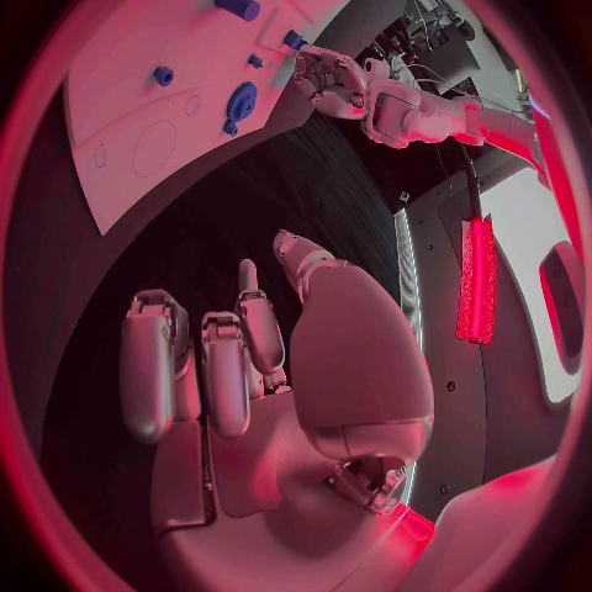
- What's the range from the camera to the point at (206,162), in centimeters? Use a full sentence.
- The range from the camera to the point at (206,162) is 27.5 centimeters.
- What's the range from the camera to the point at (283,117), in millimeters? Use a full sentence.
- The point at (283,117) has a depth from the camera of 403 millimeters.
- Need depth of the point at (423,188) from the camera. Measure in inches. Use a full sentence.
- The distance between the lens and the point at (423,188) is 85.5 inches.
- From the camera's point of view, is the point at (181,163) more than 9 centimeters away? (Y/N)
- Y.
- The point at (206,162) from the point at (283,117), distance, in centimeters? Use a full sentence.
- Between the point at (206,162) and the point at (283,117), the distance is 29.7 centimeters.
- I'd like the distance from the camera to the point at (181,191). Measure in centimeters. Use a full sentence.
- In camera coordinates, the point at (181,191) has a depth of 26.2 centimeters.
